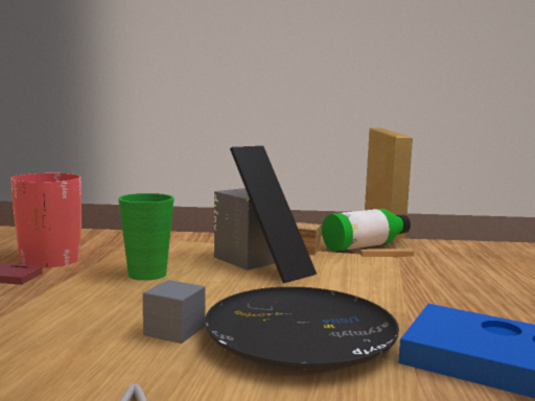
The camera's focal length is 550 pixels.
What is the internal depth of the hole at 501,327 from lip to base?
6 millimeters

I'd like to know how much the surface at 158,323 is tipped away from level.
90 deg

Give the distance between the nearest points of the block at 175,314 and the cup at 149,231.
118 millimeters

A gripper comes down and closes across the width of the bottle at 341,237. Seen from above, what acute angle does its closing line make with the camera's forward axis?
31 deg

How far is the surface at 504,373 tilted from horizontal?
90 deg

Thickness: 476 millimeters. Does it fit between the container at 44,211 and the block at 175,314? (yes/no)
No

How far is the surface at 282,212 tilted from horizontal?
54 deg

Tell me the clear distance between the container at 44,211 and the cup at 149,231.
75 millimeters

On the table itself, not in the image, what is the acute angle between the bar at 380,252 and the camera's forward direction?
83 deg

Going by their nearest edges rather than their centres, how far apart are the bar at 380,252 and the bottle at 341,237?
12 millimeters

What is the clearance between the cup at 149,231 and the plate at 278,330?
133 millimeters

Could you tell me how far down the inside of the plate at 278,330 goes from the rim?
15 millimeters

